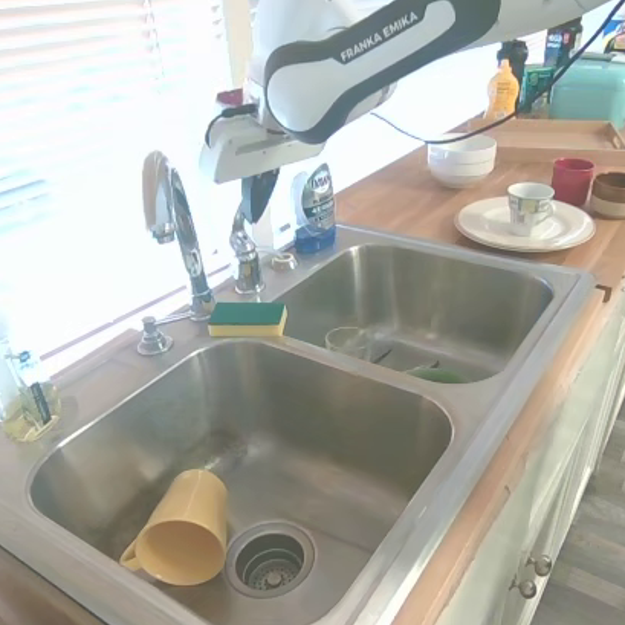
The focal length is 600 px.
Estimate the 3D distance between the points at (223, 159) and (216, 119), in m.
0.048
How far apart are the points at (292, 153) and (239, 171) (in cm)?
9.1
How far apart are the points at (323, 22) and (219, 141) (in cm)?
18.0
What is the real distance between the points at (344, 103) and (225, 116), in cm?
19.0
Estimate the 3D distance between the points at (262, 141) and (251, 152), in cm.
2.0
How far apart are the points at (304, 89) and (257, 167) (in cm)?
22.1
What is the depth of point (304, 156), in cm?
85.4
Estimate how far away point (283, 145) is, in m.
0.806
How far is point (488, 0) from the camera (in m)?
0.509
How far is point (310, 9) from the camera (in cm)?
64.8
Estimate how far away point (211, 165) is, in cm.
74.4
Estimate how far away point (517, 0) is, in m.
0.518
